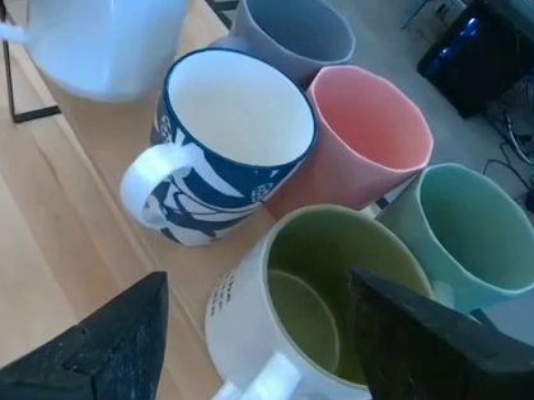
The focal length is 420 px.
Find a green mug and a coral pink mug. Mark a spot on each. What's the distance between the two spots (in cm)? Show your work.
Green mug: pixel (453, 216), depth ≈ 26.8 cm
Coral pink mug: pixel (365, 113), depth ≈ 28.4 cm
Offset across the image ≈ 8.7 cm
Depth offset = 28.4 - 26.8 = 1.6 cm
Distance = √(offset across the image² + depth offset²) = √(8.7² + 1.6²) = 8.8 cm
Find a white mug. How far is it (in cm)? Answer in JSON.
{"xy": [101, 38], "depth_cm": 24.3}
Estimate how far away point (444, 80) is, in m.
2.463
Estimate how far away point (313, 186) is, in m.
0.262
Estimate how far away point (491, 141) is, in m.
2.390
